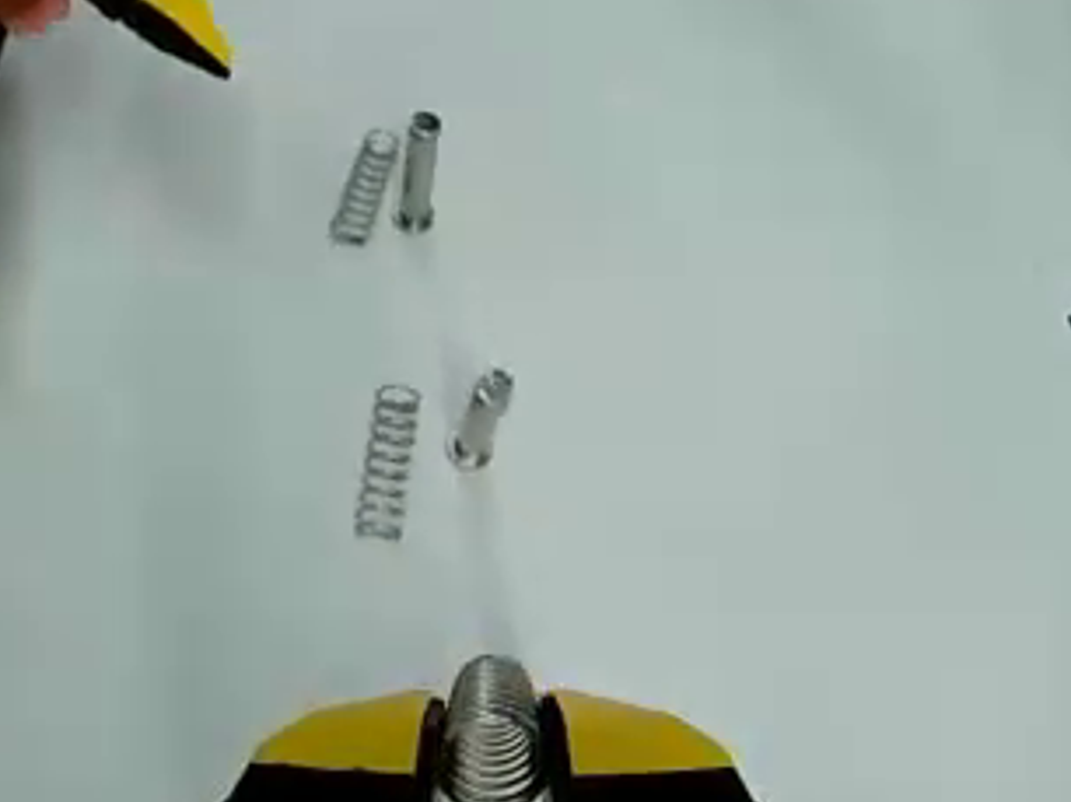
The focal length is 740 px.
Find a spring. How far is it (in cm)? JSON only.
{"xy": [386, 467], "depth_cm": 25.5}
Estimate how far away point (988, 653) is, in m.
0.25
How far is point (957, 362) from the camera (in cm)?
30.9
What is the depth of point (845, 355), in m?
0.30
